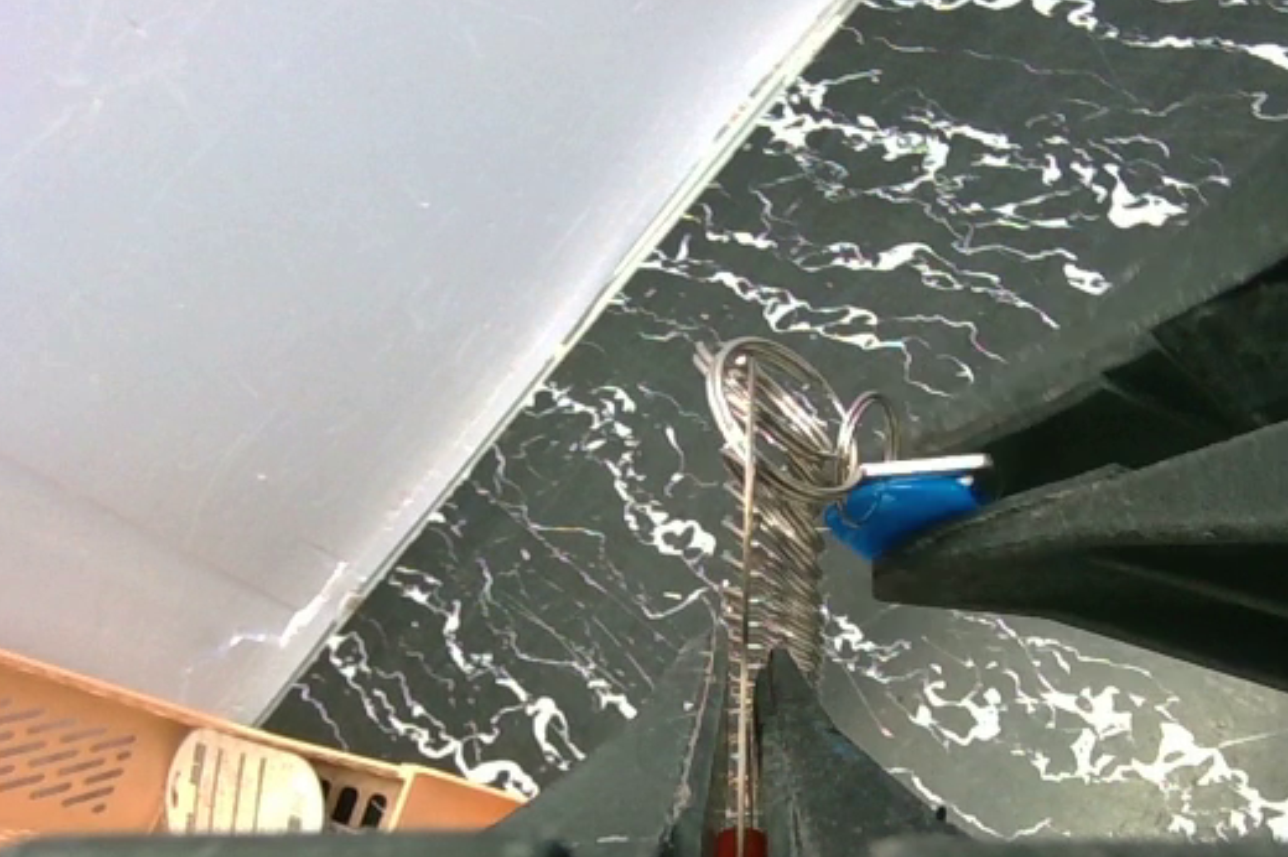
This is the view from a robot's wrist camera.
(1) Does dragging the blue-headed key at pixel (902, 499) rightward take it away from the middle of the image?
Solution: yes
(2) Is the strip of image to the left of the blue-headed key at pixel (902, 499) wider than the strip to its right?
Solution: yes
